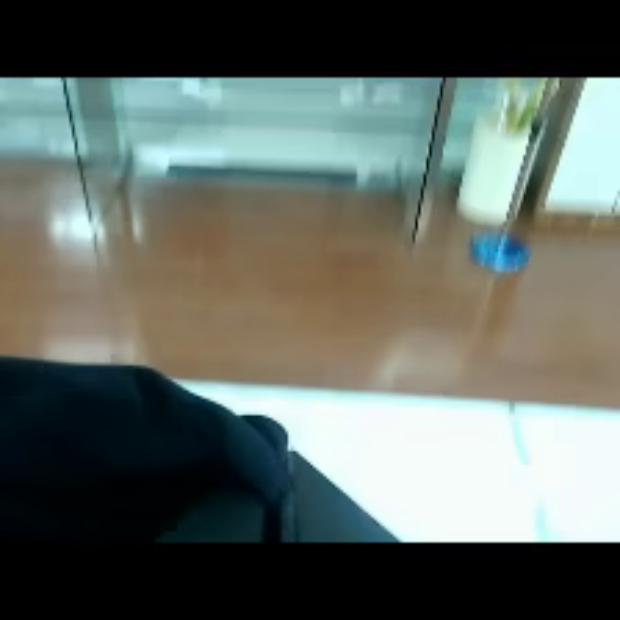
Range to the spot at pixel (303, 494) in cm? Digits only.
16.1
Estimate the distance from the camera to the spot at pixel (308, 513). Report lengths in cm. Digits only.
14.8
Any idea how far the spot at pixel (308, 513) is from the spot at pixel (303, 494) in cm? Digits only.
1.2
